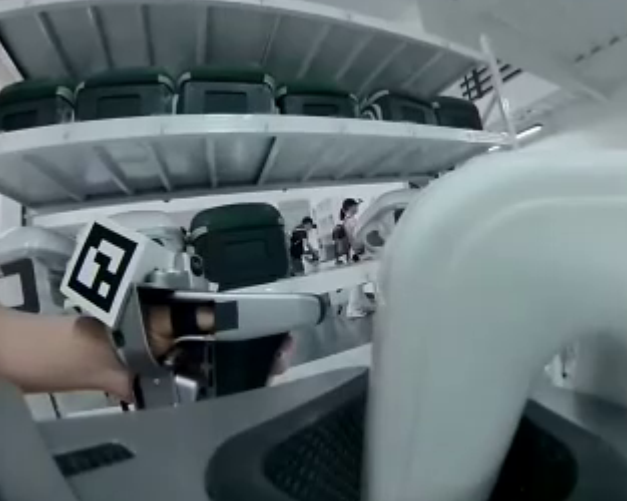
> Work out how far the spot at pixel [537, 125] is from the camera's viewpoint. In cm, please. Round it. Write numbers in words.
Three hundred eighty-two centimetres
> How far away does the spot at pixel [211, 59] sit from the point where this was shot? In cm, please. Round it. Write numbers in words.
One hundred ten centimetres
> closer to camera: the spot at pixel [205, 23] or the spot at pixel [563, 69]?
The spot at pixel [205, 23]
